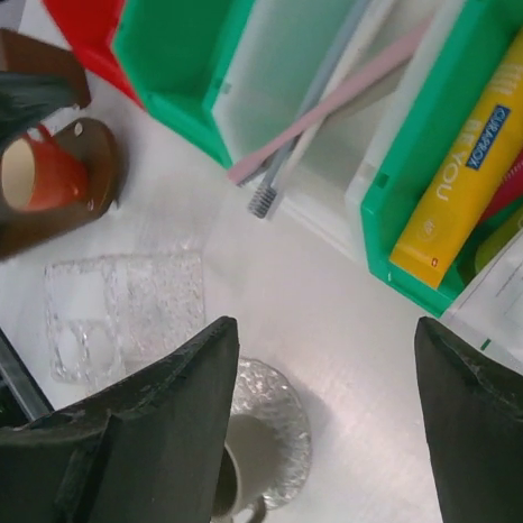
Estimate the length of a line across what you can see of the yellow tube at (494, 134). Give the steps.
Actual span ≈ 2.8 cm
Edges: (468, 119), (520, 150)
Span in pixels = √((520 - 468)² + (150 - 119)²) = 61 px
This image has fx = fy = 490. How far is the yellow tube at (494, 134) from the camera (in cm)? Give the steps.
Depth = focal length × actual span / span in pixels = 490 × 2.8 / 61 = 22.5 cm
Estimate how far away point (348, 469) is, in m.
0.338
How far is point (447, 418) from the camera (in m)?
0.109
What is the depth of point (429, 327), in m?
0.130
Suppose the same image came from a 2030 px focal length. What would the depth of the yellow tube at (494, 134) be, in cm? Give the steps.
Depth = focal length × actual span / span in pixels = 2030 × 2.8 / 61 = 93.2 cm
